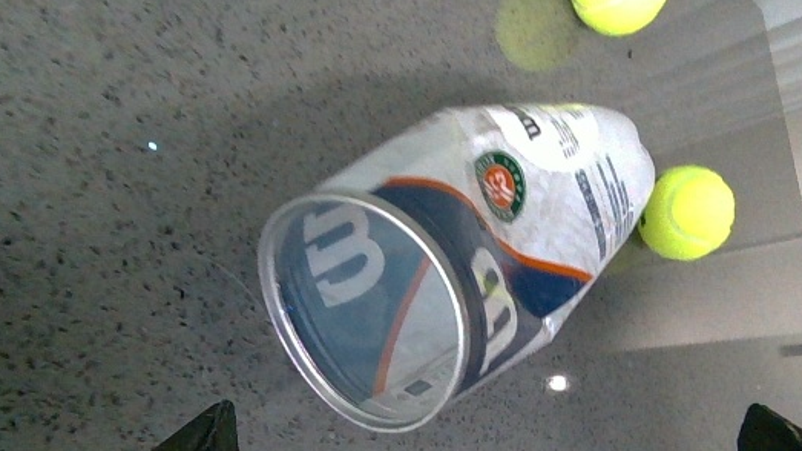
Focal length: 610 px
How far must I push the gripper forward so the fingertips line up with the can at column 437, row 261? 67 millimetres more.
